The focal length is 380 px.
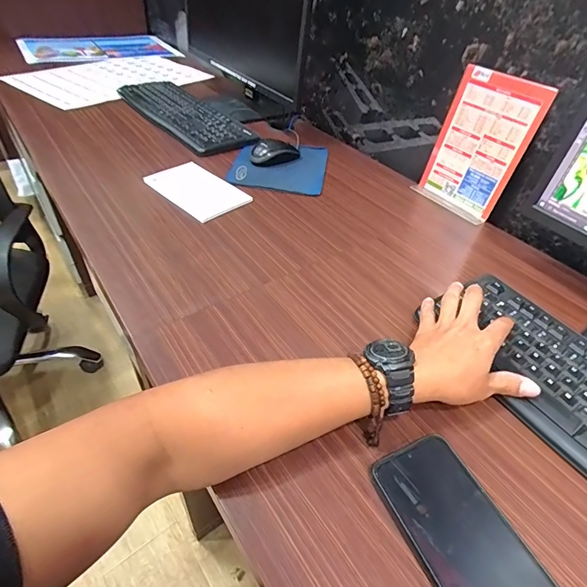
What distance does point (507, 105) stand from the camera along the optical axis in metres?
0.591

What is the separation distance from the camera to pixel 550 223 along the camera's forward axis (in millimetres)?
614

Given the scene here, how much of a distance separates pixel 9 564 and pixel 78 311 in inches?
53.10

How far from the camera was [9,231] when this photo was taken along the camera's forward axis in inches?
32.14

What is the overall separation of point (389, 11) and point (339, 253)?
500mm

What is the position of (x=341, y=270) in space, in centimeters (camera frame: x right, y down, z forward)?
(6.8, -3.2, 53.8)

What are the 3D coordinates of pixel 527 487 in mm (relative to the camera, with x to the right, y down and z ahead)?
(209, 174, 337)

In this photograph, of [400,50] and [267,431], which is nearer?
[267,431]

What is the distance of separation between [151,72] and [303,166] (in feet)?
2.403

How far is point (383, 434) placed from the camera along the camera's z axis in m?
0.355

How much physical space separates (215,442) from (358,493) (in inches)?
5.07

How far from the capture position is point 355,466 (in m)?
0.331

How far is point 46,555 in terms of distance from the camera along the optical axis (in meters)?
0.213

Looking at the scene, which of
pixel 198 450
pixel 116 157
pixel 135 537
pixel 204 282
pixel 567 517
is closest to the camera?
pixel 198 450

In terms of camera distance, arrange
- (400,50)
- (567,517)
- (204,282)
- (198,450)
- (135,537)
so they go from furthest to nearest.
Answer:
(135,537), (400,50), (204,282), (567,517), (198,450)

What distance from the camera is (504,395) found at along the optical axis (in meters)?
0.377

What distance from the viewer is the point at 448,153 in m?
0.685

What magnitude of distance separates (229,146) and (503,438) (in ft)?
2.328

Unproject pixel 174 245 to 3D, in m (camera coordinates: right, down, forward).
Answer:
(-0.169, -0.067, 0.536)

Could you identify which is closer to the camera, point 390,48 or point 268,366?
point 268,366

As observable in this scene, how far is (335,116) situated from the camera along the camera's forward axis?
908mm

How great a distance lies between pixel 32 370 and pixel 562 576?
1.437m

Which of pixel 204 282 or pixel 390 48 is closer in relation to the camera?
pixel 204 282
